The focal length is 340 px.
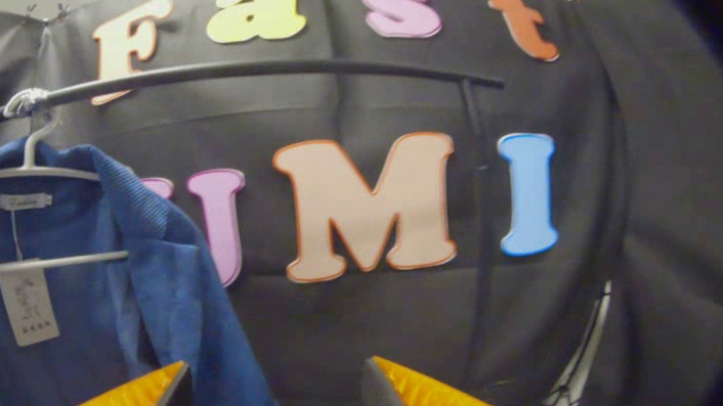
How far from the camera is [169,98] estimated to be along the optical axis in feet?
2.01

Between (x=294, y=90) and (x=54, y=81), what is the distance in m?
0.76

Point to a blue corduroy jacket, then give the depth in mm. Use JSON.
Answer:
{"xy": [67, 315], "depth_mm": 199}

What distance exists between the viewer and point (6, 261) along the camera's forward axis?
0.497ft

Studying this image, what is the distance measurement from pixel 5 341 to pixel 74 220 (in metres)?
0.16

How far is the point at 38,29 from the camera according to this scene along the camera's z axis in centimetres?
54.2

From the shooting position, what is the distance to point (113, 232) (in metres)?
0.25

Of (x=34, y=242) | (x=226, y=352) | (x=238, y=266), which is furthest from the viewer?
(x=238, y=266)

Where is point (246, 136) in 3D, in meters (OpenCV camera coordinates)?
(-0.226, -0.157, 0.623)

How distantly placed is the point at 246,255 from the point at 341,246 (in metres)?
0.19

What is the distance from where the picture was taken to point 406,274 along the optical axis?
0.66 metres

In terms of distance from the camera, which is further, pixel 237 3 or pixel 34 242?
pixel 237 3

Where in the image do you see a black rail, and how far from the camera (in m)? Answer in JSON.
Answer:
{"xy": [271, 68], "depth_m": 0.273}

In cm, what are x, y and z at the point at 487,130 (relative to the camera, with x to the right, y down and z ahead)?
(29.1, -18.4, 68.3)

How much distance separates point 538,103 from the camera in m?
0.71

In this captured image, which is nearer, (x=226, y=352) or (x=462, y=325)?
(x=226, y=352)

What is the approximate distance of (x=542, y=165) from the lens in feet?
2.23

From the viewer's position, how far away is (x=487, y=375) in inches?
26.73

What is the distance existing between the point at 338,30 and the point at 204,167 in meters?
0.48
